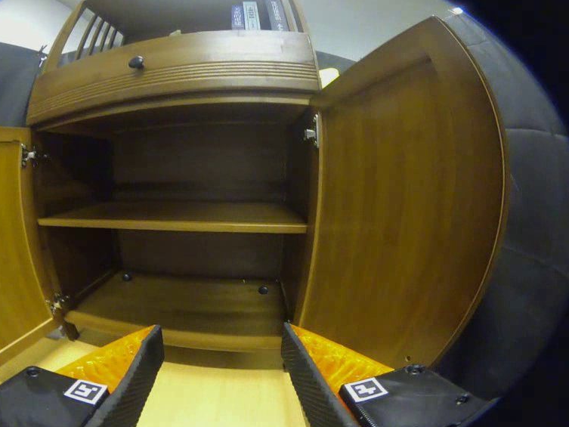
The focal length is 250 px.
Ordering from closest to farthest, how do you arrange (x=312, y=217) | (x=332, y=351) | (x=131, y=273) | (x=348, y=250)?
1. (x=332, y=351)
2. (x=348, y=250)
3. (x=312, y=217)
4. (x=131, y=273)

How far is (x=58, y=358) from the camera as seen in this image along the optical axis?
28.9 cm

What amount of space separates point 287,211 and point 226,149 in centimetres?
32.2

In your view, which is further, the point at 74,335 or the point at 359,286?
the point at 74,335

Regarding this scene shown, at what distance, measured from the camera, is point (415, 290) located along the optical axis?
0.141m

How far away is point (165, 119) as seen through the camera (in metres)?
0.452

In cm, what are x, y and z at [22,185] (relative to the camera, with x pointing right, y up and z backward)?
(-49.0, 7.8, -25.6)

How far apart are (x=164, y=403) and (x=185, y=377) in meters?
0.099

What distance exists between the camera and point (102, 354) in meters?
0.075

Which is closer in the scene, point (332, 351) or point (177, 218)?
point (332, 351)

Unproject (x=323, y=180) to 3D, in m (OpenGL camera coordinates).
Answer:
(0.055, 0.052, -0.336)

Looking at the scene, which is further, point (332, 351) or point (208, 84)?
point (208, 84)

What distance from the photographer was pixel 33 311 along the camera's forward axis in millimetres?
257

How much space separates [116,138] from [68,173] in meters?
0.258

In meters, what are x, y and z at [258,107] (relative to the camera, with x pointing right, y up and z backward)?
(-0.035, 0.205, -0.379)

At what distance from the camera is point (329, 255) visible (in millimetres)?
308

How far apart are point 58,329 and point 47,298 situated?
158 millimetres

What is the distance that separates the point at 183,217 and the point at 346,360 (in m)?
0.352

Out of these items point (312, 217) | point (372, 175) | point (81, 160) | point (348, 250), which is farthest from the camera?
point (81, 160)

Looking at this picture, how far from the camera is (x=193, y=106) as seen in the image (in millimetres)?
345

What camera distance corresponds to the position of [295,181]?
0.536 m

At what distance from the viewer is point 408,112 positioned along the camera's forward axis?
0.144 metres

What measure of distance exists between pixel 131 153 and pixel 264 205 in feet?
1.528
